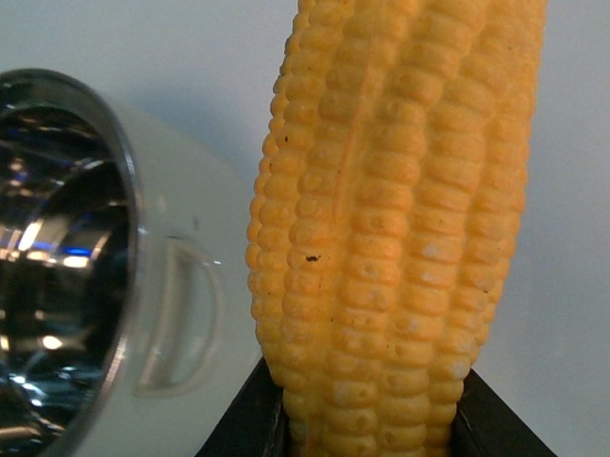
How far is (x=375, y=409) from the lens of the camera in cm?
7.0

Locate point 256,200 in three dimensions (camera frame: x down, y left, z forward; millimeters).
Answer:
(-5, 8, 81)

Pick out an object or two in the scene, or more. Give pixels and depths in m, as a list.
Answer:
- corn (397,208): 0.069 m
- pot (159,306): 0.225 m

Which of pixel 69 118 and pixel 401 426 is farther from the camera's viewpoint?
pixel 69 118

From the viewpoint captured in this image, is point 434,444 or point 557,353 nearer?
point 434,444

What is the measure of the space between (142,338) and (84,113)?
0.413ft

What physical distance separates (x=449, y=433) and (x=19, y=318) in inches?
15.27

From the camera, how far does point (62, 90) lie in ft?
0.880

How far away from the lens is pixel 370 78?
72mm

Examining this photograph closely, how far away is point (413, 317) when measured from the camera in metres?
0.069

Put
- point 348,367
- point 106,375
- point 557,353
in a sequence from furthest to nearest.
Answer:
point 557,353 > point 106,375 > point 348,367

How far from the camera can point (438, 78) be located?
7.0 cm

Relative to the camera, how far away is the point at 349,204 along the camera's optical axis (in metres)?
0.072

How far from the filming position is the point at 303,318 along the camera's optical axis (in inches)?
2.86

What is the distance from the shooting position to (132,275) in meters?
0.217

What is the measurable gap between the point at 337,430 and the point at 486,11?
0.214 feet

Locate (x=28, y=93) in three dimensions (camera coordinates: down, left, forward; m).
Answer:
(-0.079, 0.162, 0.291)
